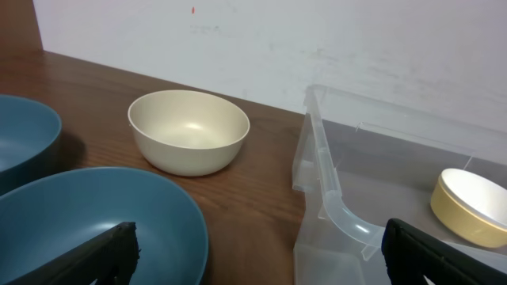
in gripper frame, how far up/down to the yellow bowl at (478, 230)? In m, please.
Down 0.179 metres
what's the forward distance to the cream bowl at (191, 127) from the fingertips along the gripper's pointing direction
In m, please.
0.335 metres
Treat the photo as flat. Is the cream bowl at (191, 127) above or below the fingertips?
Above
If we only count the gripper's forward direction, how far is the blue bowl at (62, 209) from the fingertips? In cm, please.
11.7 centimetres
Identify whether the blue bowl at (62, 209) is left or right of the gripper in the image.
Left
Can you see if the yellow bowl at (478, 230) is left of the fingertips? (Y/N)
N
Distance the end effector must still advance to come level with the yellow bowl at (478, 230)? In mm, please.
180 millimetres
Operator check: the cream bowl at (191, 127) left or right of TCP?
Left
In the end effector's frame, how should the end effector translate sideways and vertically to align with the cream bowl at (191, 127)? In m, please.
Left 0.109 metres; down 0.096 metres
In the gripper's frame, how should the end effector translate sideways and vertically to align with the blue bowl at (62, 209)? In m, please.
Left 0.182 metres; down 0.090 metres
